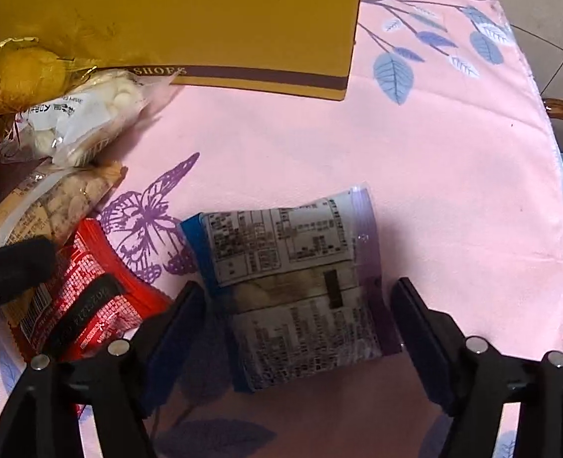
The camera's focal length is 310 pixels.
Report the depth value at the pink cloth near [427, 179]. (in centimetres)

About 13.5 cm from the camera.

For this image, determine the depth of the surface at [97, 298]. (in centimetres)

The depth is 10.3 cm.

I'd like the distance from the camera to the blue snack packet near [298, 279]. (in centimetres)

10.5 cm, roughly.

